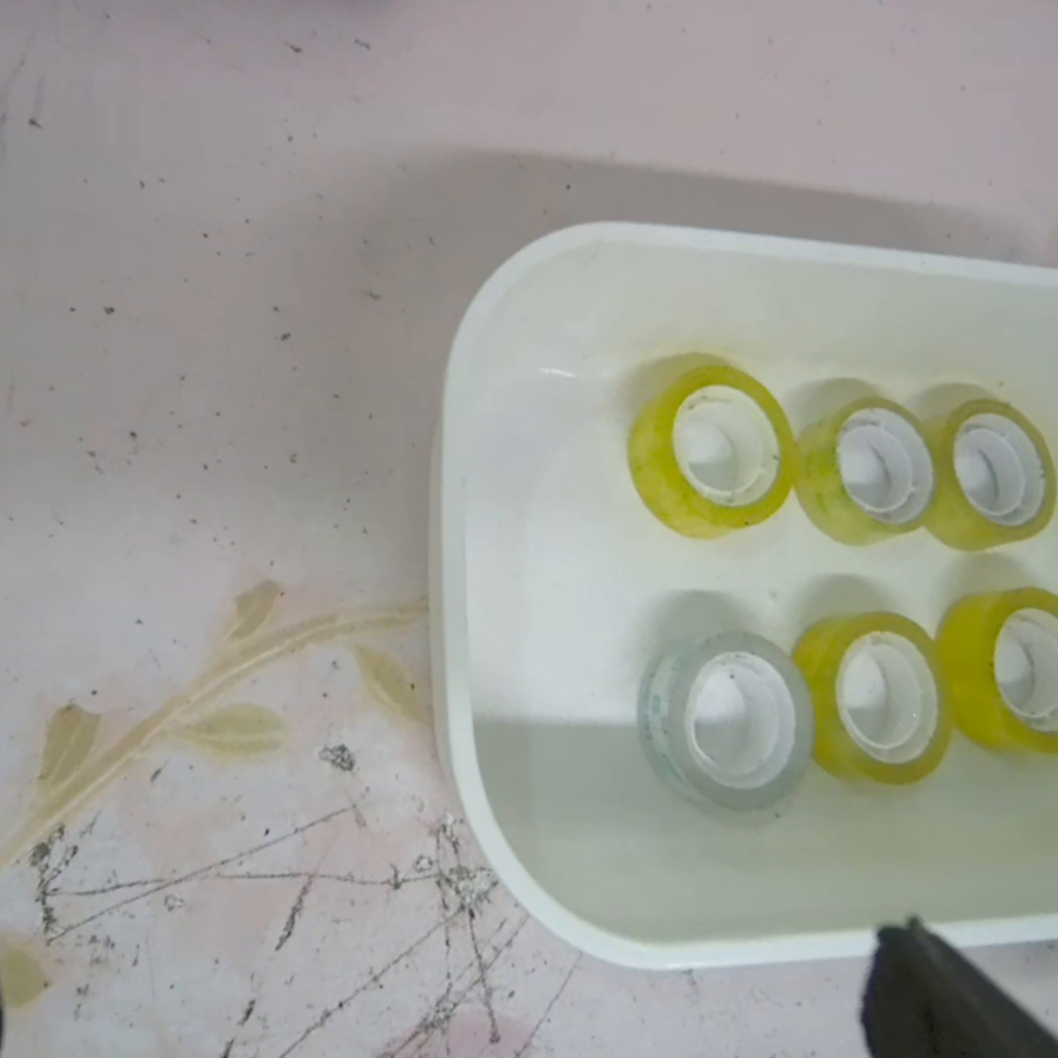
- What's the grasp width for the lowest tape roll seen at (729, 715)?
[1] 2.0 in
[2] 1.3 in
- [1]
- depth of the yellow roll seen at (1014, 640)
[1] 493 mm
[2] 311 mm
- [2]
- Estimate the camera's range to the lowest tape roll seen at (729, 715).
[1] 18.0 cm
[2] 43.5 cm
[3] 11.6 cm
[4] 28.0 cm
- [4]
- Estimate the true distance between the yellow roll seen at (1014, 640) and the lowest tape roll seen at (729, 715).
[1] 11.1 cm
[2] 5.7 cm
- [1]
